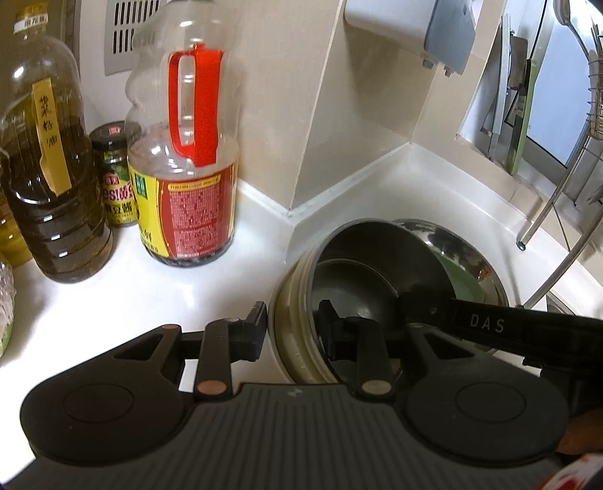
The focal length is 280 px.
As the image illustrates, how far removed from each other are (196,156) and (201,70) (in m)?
0.071

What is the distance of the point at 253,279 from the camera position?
0.312 m

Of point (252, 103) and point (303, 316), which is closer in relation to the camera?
point (303, 316)

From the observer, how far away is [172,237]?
0.850 feet

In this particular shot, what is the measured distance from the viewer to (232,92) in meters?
0.281

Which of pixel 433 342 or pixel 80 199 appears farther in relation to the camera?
pixel 80 199

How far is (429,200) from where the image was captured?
54.4 centimetres

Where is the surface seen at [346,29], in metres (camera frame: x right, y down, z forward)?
(0.044, -0.181, 0.191)

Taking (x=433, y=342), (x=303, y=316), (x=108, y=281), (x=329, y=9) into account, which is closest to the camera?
(x=433, y=342)

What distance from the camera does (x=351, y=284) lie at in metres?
0.202

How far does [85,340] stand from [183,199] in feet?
0.575

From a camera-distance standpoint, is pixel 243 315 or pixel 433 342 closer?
pixel 433 342

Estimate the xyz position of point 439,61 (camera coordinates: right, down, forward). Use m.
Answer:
(0.134, -0.164, 0.198)

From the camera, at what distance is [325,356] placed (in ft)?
0.351

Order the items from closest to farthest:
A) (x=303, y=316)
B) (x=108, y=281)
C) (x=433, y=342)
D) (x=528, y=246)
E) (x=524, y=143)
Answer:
(x=433, y=342)
(x=303, y=316)
(x=108, y=281)
(x=524, y=143)
(x=528, y=246)

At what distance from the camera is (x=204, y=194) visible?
0.238m

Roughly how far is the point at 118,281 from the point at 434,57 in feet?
1.260

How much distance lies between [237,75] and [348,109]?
5.01 inches

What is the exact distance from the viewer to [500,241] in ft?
1.645

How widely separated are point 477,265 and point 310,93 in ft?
1.053

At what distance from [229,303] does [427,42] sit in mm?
297

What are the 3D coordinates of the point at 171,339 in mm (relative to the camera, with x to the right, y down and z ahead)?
(-41, 33, 83)

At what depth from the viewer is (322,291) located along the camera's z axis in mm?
194
